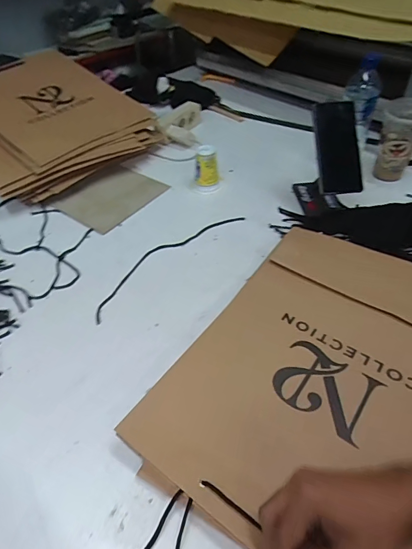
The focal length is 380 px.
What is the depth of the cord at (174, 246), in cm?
69.1
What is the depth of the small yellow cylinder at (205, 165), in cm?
79.4
